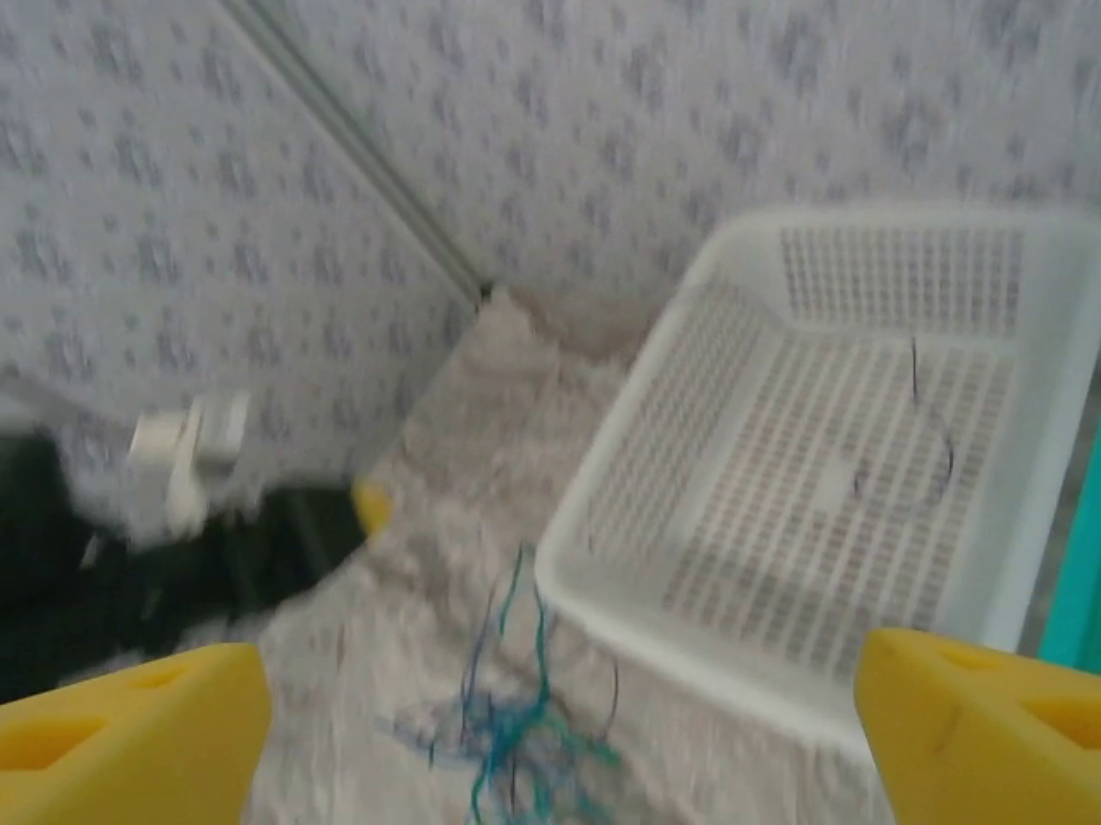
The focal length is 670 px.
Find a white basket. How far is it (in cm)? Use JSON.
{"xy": [797, 485], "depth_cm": 49.4}
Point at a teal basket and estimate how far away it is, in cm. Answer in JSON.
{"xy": [1072, 635], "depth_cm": 28.7}
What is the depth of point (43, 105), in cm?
54.2
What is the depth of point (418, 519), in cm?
67.8
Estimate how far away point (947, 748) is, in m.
0.075
